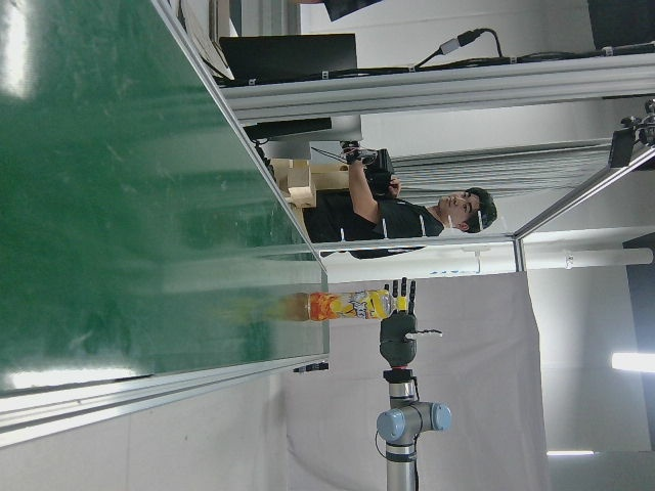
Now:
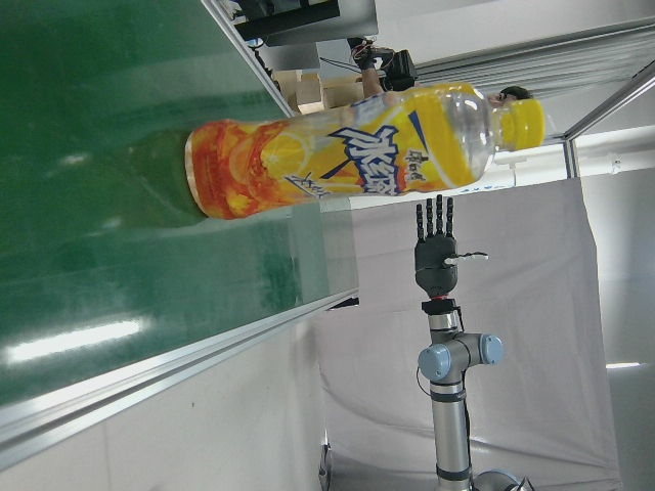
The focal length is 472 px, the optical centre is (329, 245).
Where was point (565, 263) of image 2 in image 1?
[512, 346]
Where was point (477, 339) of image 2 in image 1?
[429, 406]
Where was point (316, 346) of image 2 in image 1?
[285, 408]
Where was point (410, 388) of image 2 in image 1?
[369, 453]
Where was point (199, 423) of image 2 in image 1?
[188, 455]
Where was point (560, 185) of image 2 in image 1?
[510, 277]
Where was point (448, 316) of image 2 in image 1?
[406, 385]
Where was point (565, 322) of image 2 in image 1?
[511, 400]
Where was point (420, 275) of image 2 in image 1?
[383, 347]
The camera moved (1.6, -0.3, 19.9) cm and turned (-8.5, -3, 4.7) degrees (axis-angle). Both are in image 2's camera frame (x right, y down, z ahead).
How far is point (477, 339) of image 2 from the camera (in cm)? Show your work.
Same point in image 1: (429, 406)
Lens distortion: small
Corrected for the turn = (429, 406) rotated by (8.5, 3, -4.7) degrees = (461, 323)
Parallax in x = 461 - 477 = -16 px
Pixels from centre = 461 - 329 = 132 px
Depth = (focal length * move right - pixels from centre * move ahead) / parallax = (472 * 1.6 - 132 * 19.9) / (-16) = (755.2 - 2626.8) / (-16) = -1871.6 / (-16) = 117.0 cm
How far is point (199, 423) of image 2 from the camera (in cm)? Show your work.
Same point in image 1: (188, 455)
Lens distortion: small
Corrected for the turn = (188, 455) rotated by (8.5, 3, -4.7) degrees = (235, 383)
Parallax in y = 383 - 423 = -40 px
Pixels from centre = 383 - 245 = 138 px
Depth = (focal length * move down - pixels from centre * move ahead) / parallax = (472 * (-0.3) - 138 * 19.9) / (-40) = (-141.6 - 2746.2) / (-40) = -2887.8 / (-40) = 72.2 cm
